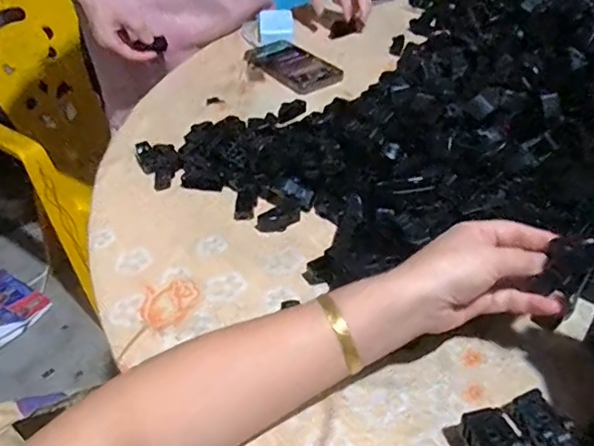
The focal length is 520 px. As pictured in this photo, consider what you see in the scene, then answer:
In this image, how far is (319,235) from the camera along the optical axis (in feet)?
1.633

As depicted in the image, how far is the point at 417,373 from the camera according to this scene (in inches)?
15.08

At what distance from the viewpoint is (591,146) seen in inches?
18.76

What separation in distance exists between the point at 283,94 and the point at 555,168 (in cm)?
35.6

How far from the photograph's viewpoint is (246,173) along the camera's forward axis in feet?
1.792

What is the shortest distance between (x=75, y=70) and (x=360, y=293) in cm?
127.9

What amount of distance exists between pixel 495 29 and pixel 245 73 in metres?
0.338

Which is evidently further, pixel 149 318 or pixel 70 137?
pixel 70 137

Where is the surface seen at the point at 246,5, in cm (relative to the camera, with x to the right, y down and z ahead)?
(-8.5, -36.4, 87.2)

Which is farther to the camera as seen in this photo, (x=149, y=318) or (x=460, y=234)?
(x=149, y=318)

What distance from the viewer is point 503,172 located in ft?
1.557

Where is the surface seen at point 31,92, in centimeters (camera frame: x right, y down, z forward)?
(-67.9, -33.4, 132.6)

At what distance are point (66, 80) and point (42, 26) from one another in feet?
0.449

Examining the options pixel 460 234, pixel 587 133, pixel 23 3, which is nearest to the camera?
pixel 460 234

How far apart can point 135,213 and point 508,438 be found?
39.4 cm

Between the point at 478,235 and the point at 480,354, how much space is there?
0.317ft

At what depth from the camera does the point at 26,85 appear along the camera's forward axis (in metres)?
1.316

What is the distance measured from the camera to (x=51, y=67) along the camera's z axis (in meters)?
1.343

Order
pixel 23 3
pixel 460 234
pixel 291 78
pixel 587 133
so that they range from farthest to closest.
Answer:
pixel 23 3, pixel 291 78, pixel 587 133, pixel 460 234

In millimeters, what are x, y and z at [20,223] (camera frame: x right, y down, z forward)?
(-889, 1, 1668)

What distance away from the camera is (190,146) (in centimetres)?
59.7

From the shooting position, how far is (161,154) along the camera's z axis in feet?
1.942

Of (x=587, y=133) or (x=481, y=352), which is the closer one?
(x=481, y=352)
